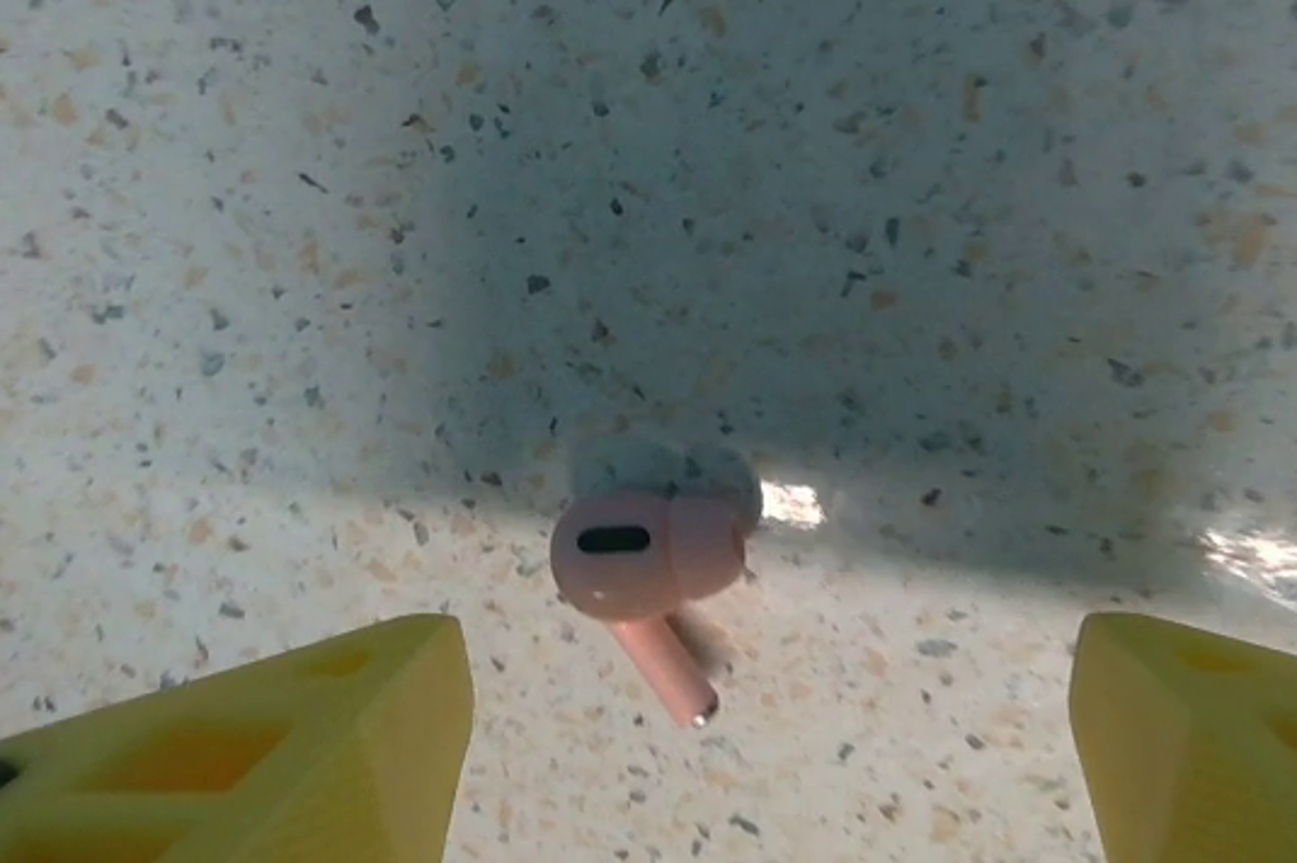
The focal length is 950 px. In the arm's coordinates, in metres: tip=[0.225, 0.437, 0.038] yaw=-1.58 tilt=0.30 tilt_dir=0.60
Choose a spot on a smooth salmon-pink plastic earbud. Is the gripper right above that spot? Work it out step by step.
Smooth salmon-pink plastic earbud: pixel (636, 553)
Where the gripper would land: (800, 557)
Gap right in the image ≈ -0.016 m
Gap up in the image ≈ 0.005 m
Image right, in the arm's axes = (cos(yaw), sin(yaw)) = (cos(-1.58), sin(-1.58)) = (-0.009, -1.000)
Image up, in the arm's axes = (-sin(yaw), cos(yaw)) = (1.000, -0.009)
Move = gap right * image right + gap up * image up = -0.016 * (-0.009, -1.000) + 0.005 * (1.000, -0.009) = (0.005, 0.016) m
Target = tip + move = (0.225, 0.437) + (0.005, 0.016) = (0.230, 0.453) m
Distance to move = sqrt(0.005^2 + 0.016^2) = 0.017 m
Lined up (within 0.02 m)? 0.017 < 0.02, so yes
